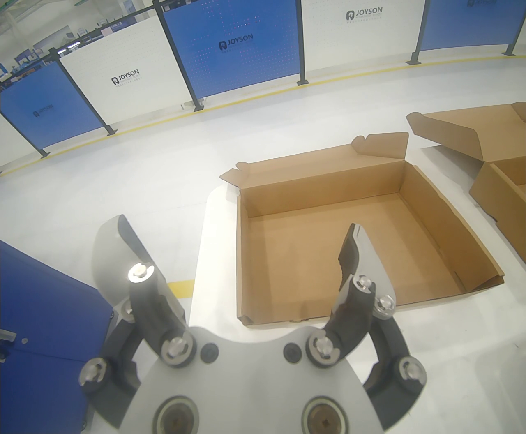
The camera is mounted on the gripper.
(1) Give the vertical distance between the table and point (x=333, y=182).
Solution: It's 46 millimeters up.
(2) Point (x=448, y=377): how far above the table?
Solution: Its height is 0 millimeters.
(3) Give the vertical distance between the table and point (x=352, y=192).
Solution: Its height is 18 millimeters.
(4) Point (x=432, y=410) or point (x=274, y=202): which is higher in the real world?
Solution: It's point (x=274, y=202).
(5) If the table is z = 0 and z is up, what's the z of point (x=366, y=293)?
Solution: Its height is 234 millimeters.
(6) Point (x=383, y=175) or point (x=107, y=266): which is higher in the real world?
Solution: Point (x=107, y=266) is higher.
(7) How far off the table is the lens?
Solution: It's 319 millimeters up.
